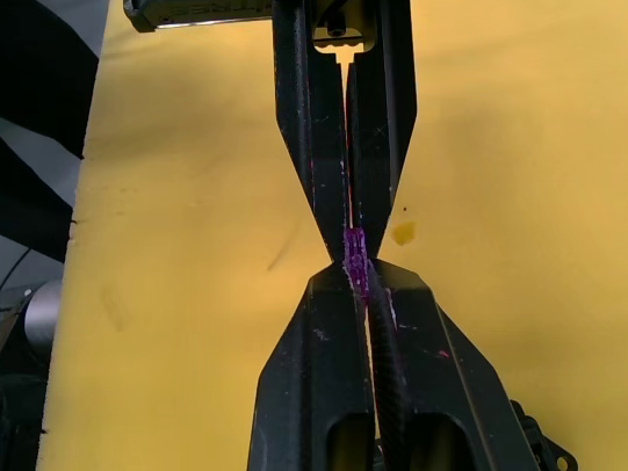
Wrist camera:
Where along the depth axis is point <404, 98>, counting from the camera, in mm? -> ~104 millimeters
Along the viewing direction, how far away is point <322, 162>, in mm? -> ~100 millimeters
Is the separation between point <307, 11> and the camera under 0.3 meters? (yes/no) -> yes
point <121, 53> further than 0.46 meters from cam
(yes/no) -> no
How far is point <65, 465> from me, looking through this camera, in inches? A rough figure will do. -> ~8 inches
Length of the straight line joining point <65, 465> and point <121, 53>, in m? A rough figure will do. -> ~0.27 meters
